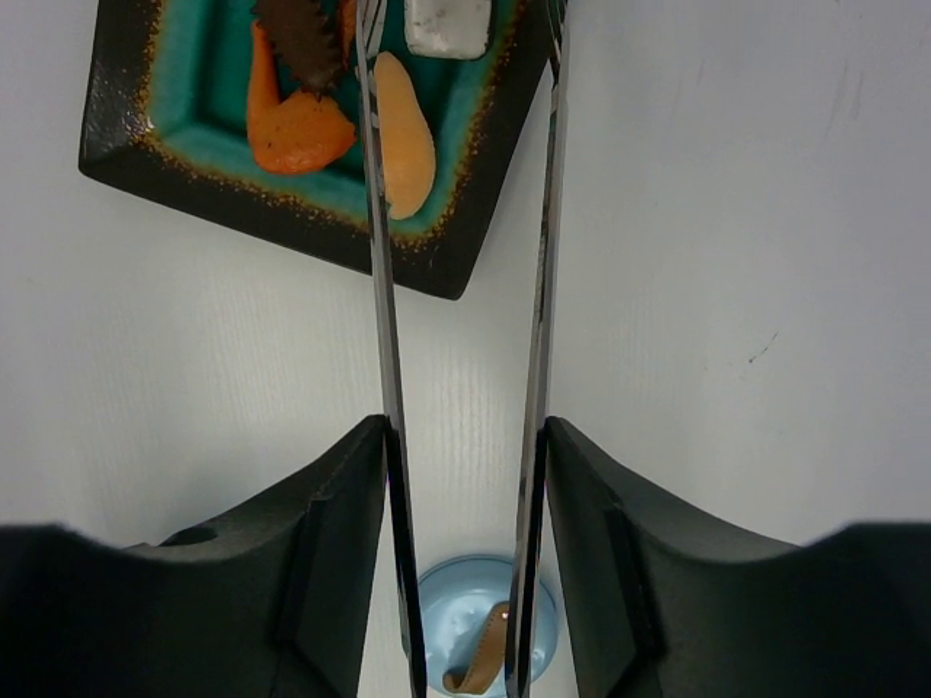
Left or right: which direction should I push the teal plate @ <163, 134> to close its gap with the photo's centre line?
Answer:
Right
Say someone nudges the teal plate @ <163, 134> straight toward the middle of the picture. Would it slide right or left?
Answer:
Right
